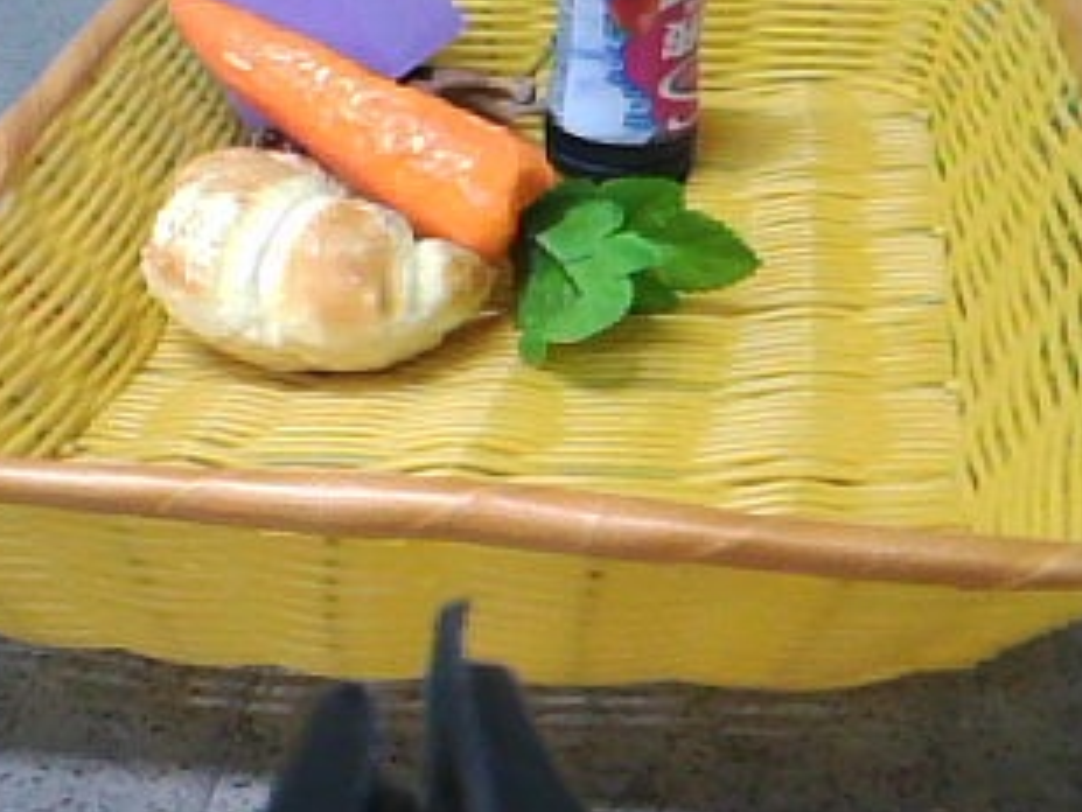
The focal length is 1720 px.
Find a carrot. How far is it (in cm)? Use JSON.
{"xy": [453, 169], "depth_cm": 46.8}
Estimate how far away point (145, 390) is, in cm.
45.5
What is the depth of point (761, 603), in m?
0.292
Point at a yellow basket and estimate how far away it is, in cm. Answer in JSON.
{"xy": [968, 428], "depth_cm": 40.7}
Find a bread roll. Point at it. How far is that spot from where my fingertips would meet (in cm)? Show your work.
Where the fingertips would meet: pixel (428, 810), depth ≈ 11.7 cm
Bread roll: pixel (274, 264), depth ≈ 42.9 cm
Forward = object depth - fingertip depth = 42.9 - 11.7 = 31.2 cm
Right of the fingertips ≈ -3.0 cm
Down from the fingertips ≈ -5.0 cm
Distance = sqrt(forward^2 + right^2 + down^2) = sqrt(31.2^2 + (-3.0)^2 + (-5.0)^2) = 31.7 cm
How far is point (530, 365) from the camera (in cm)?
45.2
